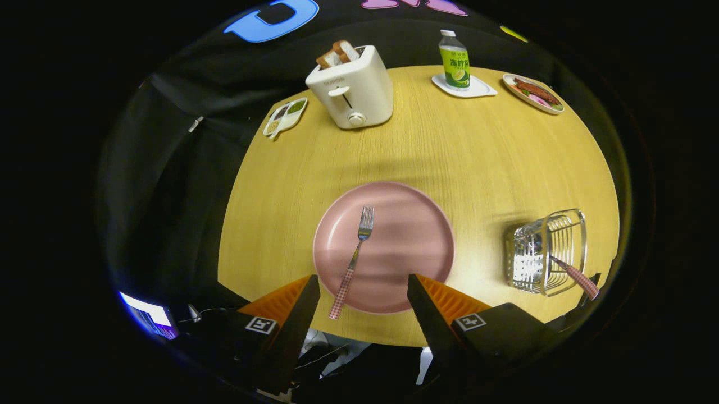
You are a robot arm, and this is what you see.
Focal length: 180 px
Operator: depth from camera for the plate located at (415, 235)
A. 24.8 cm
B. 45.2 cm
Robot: A.
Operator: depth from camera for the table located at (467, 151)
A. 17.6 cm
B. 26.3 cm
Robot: B.
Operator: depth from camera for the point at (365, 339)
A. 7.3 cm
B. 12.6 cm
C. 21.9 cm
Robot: C.
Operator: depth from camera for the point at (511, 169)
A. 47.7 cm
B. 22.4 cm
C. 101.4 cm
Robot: B.
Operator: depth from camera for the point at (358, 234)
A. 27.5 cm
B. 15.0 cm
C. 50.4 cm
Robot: A.
